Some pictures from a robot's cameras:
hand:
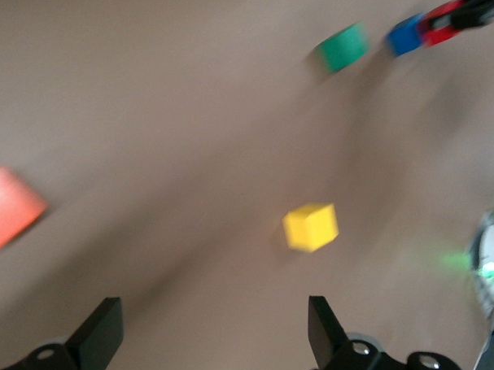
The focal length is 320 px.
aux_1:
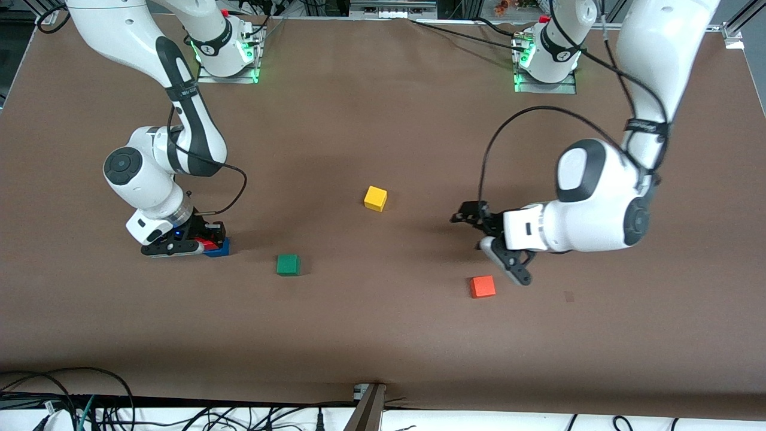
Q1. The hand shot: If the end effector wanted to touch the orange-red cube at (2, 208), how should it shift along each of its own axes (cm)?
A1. 18.3 centimetres to the left; 3.3 centimetres up; 9.6 centimetres forward

